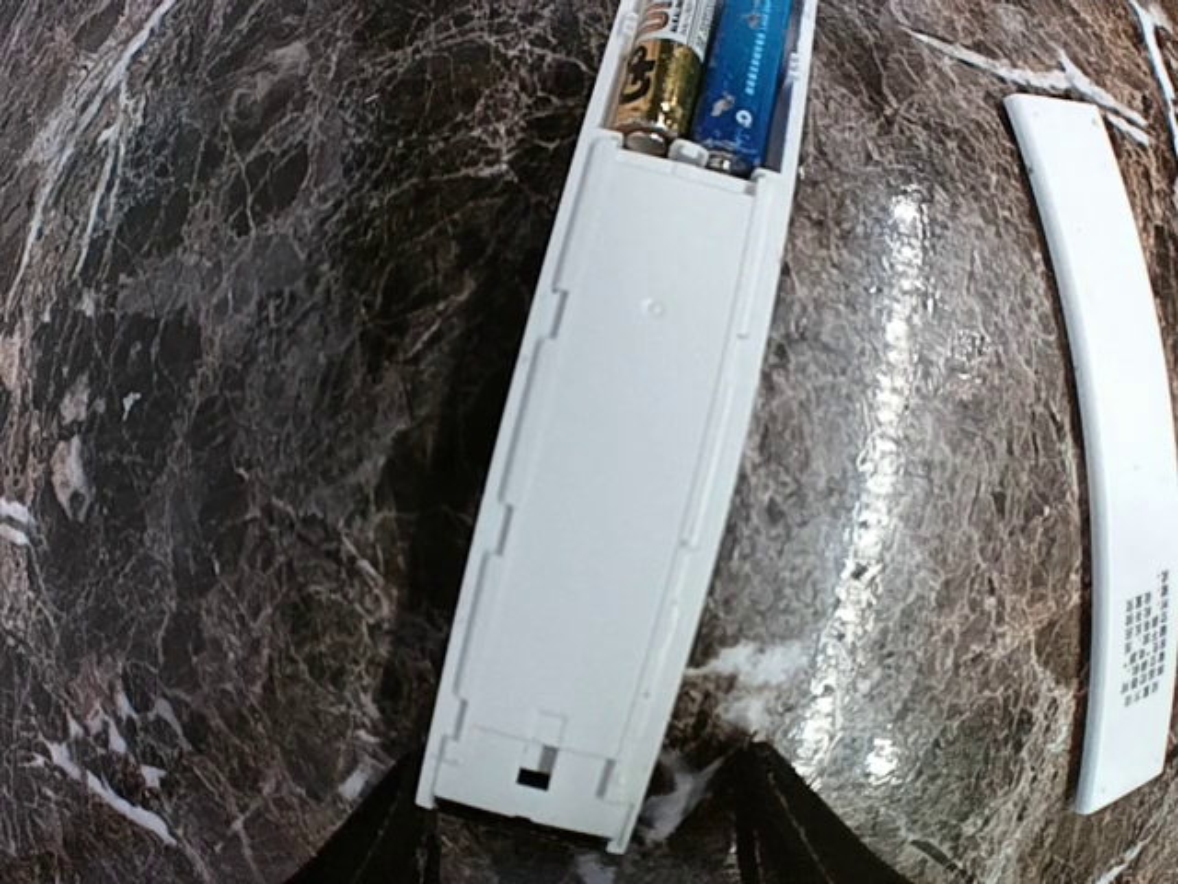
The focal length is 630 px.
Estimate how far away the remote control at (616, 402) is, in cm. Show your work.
Real size ≈ 2.8 cm
Edges: (514, 377), (746, 435)
Apparent size = √((746 - 514)² + (435 - 377)²) = 239 px
Distance from the camera = focal length · real size / apparent size = 630 · 2.8 / 239 = 7.4 cm
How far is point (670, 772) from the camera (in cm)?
9.5
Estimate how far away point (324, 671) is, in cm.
9.7
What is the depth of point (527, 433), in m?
0.07
